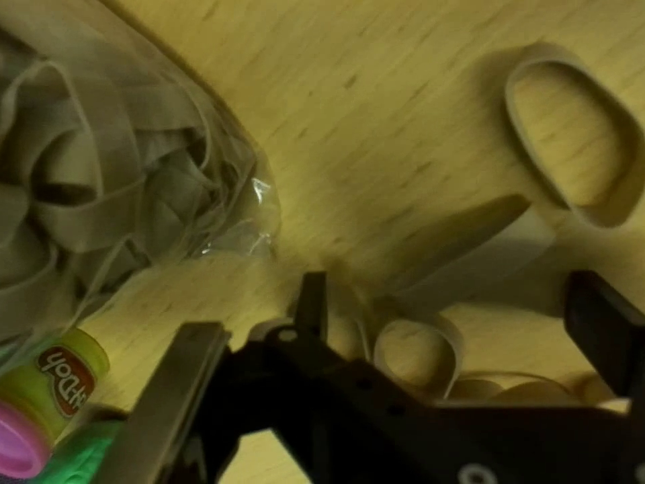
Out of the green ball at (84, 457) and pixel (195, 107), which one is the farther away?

The green ball at (84, 457).

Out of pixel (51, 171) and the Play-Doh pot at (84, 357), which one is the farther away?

The Play-Doh pot at (84, 357).

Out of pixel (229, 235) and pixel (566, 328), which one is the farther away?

Pixel (229, 235).

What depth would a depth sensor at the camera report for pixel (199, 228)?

0.154 m.

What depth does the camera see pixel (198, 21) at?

0.153 m.

